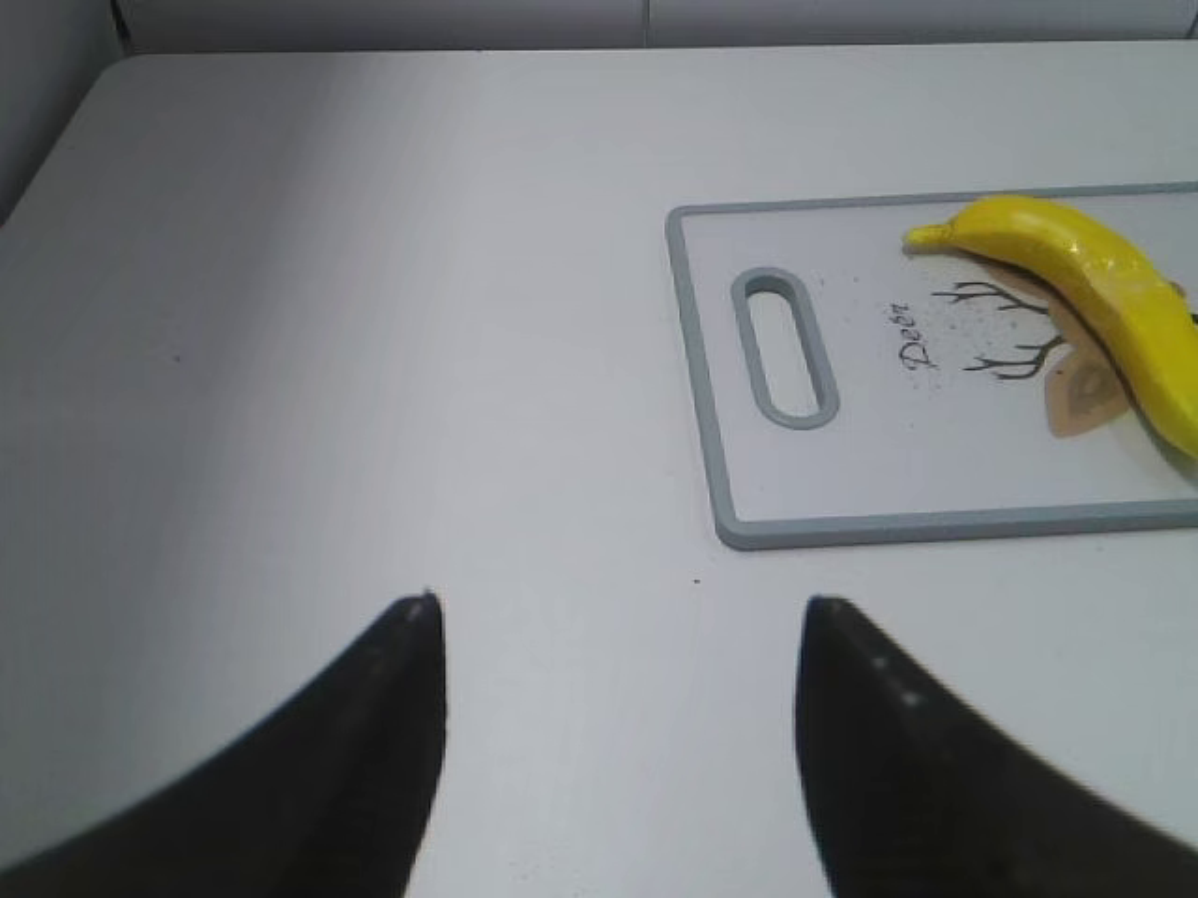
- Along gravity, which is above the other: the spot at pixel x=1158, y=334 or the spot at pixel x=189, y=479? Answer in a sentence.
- The spot at pixel x=1158, y=334 is higher.
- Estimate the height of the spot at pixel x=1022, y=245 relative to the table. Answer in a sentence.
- It's 1.0 inches up.
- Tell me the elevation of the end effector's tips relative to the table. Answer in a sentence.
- The tips are 8.7 inches up.
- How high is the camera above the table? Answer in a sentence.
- The camera is at 13.1 inches.
